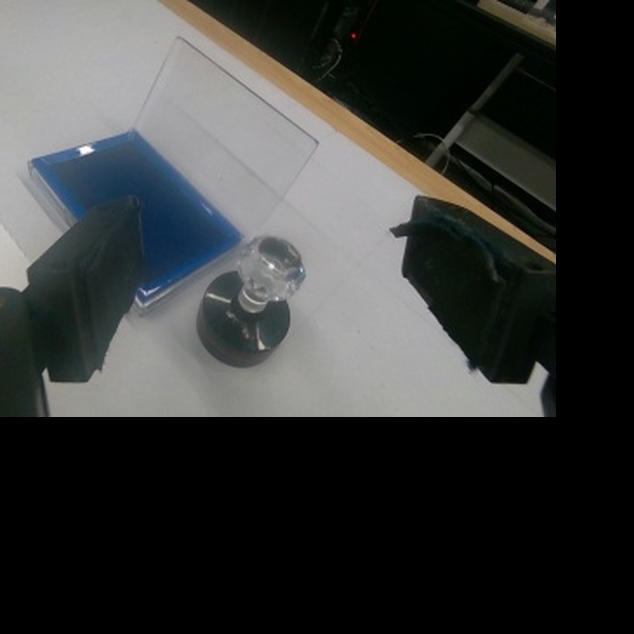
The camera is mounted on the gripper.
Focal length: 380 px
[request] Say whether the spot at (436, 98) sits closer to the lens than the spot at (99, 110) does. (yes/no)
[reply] No
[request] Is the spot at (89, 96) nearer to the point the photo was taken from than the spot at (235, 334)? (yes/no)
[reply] No
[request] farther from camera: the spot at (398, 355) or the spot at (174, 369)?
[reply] The spot at (398, 355)
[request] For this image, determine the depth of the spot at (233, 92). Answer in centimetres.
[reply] About 26.1 cm
